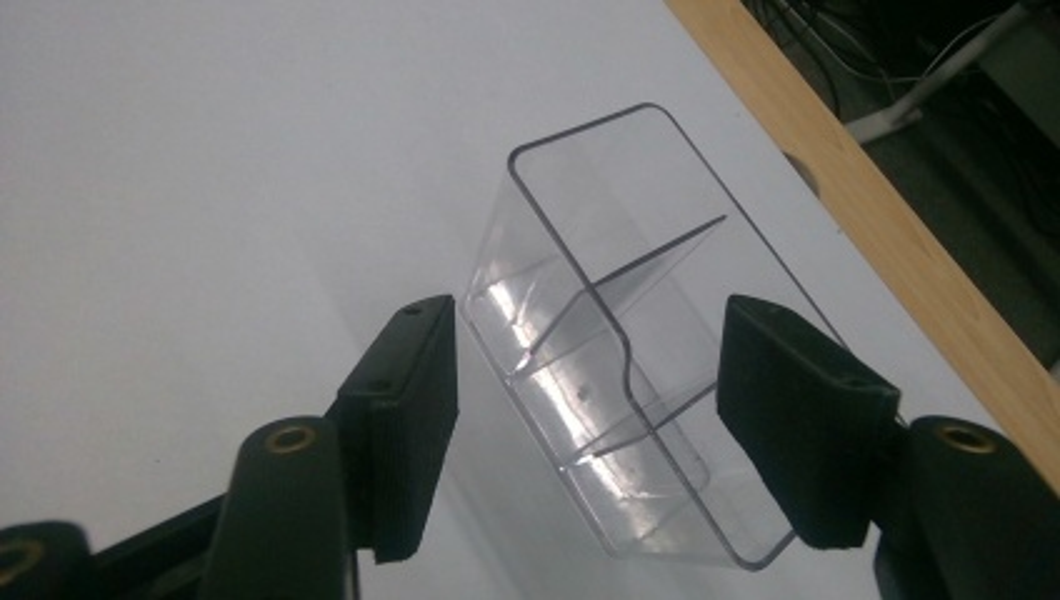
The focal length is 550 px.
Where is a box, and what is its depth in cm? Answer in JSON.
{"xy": [601, 251], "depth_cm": 21.9}
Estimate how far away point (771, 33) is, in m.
1.593
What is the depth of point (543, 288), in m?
0.164
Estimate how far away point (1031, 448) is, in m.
0.313
